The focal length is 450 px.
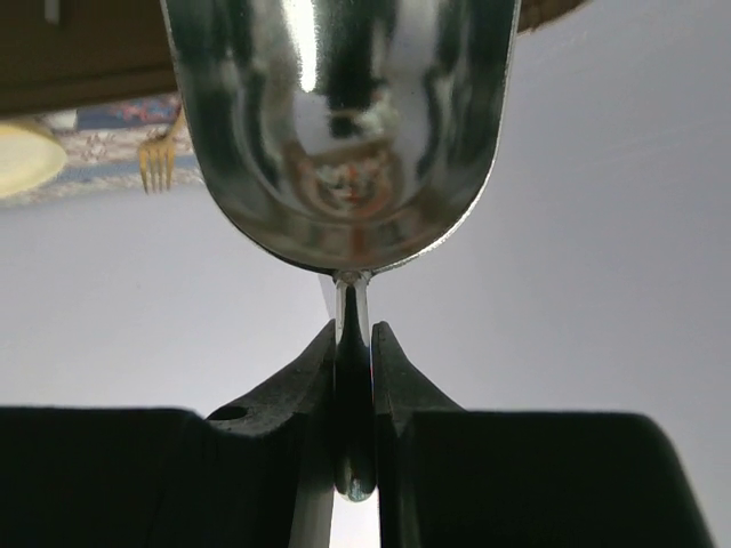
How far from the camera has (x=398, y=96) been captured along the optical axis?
0.105 m

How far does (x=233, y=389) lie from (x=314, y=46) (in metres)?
0.513

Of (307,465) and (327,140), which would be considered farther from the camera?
(327,140)

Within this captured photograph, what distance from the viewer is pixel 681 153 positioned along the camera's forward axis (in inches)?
11.09

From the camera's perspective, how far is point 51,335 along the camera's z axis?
44.4 centimetres

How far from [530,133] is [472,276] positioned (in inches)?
5.55

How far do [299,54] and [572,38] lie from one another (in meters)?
0.294

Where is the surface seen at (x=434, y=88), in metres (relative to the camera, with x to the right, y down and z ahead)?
(0.014, -0.043, 0.104)

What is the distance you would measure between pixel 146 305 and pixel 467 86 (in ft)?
1.589

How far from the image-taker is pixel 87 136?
0.929 feet

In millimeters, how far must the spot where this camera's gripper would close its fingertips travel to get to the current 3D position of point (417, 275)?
342

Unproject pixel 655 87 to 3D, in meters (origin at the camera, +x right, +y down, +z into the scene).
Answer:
(0.180, -0.119, 0.286)

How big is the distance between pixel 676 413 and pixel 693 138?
0.188m

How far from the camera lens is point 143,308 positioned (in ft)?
1.620

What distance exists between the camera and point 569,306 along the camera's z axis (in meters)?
0.362

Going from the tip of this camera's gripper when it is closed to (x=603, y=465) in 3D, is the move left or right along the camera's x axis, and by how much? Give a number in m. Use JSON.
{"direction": "right", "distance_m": 0.021}

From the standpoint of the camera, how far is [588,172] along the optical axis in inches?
12.95

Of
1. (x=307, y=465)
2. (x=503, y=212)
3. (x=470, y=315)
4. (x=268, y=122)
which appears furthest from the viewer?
(x=470, y=315)

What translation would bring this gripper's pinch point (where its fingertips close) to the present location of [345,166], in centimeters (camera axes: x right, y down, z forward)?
(-0.2, -4.4, -4.0)

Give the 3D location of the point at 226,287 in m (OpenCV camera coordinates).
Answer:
(-0.180, 0.018, 0.549)

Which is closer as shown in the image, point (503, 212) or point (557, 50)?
point (557, 50)

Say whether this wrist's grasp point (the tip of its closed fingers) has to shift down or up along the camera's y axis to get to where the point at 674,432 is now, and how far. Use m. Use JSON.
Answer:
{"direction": "down", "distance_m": 0.096}

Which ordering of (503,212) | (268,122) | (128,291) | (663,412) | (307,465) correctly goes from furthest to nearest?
(128,291)
(503,212)
(663,412)
(268,122)
(307,465)

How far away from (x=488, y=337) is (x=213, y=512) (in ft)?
1.372

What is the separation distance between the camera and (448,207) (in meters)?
0.111

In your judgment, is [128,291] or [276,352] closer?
[128,291]

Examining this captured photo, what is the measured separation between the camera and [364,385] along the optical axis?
88 millimetres
